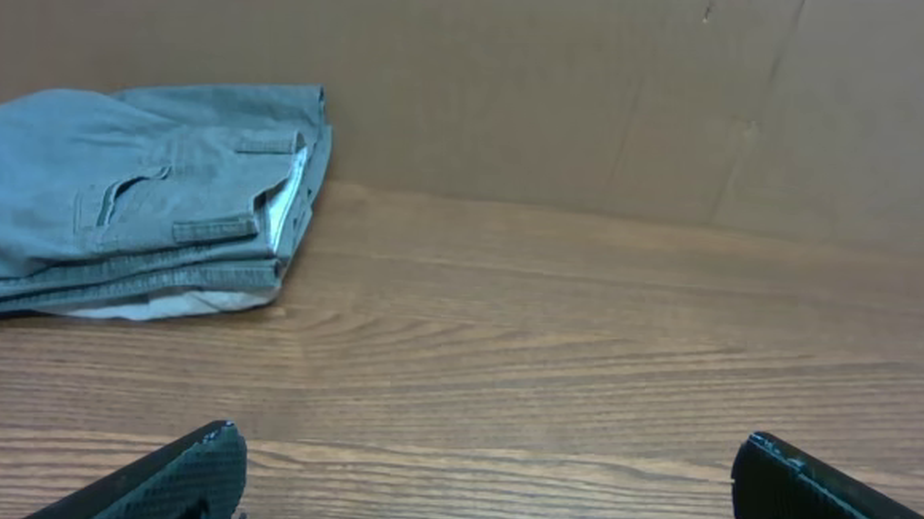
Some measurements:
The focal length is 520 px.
the grey fabric at column 133, row 174 sideways distance from gripper - 27 centimeters to the left
forward reach from fingertips to the grey fabric at column 133, row 174 - 30 centimeters
